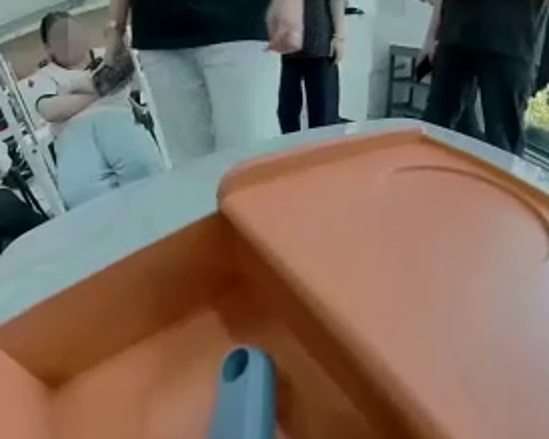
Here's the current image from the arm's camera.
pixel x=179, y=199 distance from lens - 300 millimetres
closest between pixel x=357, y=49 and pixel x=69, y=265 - pixel x=69, y=265
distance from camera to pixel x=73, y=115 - 1152 millimetres
